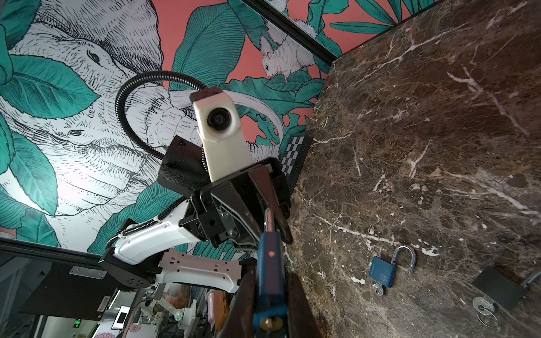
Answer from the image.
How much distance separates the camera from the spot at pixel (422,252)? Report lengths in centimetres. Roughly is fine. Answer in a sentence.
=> The picture puts the spot at pixel (422,252) at a depth of 29 cm.
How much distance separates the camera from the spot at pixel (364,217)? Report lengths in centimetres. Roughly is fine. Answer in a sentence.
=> The picture puts the spot at pixel (364,217) at a depth of 40 cm.
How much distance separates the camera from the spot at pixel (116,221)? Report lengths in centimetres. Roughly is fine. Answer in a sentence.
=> The picture puts the spot at pixel (116,221) at a depth of 68 cm.
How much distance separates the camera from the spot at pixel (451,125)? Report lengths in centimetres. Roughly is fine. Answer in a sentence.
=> The picture puts the spot at pixel (451,125) at a depth of 31 cm.
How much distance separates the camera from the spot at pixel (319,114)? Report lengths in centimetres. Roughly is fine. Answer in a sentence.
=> The picture puts the spot at pixel (319,114) at a depth of 72 cm.
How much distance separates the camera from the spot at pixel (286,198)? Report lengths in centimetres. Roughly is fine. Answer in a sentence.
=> The picture puts the spot at pixel (286,198) at a depth of 23 cm.
